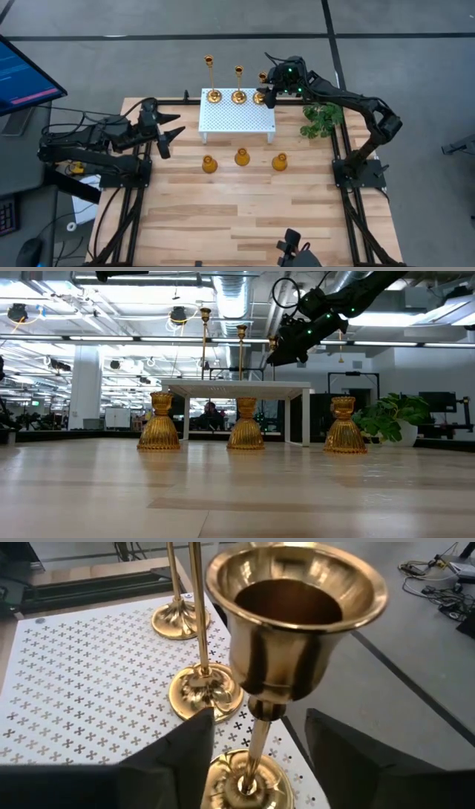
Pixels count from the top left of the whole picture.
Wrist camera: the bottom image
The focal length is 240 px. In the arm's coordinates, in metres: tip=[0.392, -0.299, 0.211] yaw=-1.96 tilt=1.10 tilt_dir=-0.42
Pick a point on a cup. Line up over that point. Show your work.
Cup: pixel (298, 612)
Going straight down, the gripper lands at: (260, 717)
Error right in the image ≈ 0.002 m
Error up in the image ≈ -0.005 m, after correcting for the viewing angle (in raw pixels, the point is above the landing spot)
Image right, in the arm's axes = (cos(yaw), sin(yaw)) = (cos(-1.96), sin(-1.96)) = (-0.379, -0.925)
Image up, in the arm's axes = (-sin(yaw), cos(yaw)) = (0.925, -0.379)
Move = error right * image right + error up * image up = 0.002 * (-0.379, -0.925) + (-0.005) * (0.925, -0.379) = (-0.005, 0.000) m
Goal = tip + move = (0.392, -0.299) + (-0.005, 0.000) = (0.387, -0.299) m
Distance to move = sqrt((-0.005)^2 + 0.000^2) = 0.005 m
Already lined up (within 0.02 m)? 0.005 < 0.02, so yes
